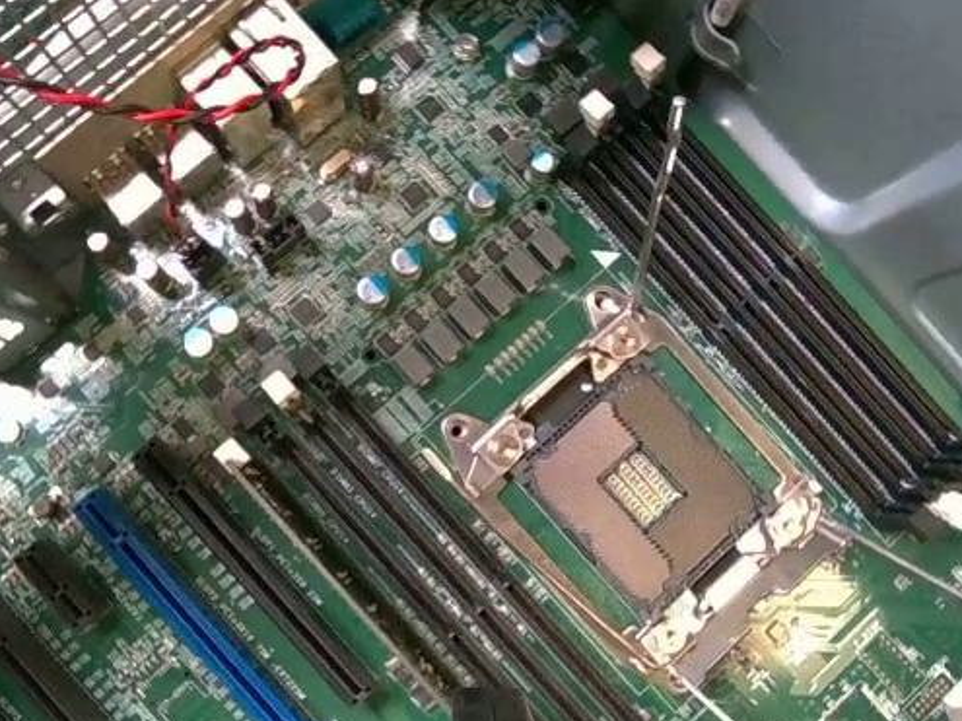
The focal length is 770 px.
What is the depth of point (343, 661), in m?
0.203
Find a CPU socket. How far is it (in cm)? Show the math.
Location: (659, 477)
Edge pixels: (540, 384), (753, 605)
Size in pixels = sqrt((753 - 540)^2 + (605 - 384)^2) = 307 px
Real size ≈ 8.4 cm
Depth = focal length * real size / size in pixels = 770 * 8.4 / 307 = 21.1 cm
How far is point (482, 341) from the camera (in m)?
0.220
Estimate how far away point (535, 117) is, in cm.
22.5
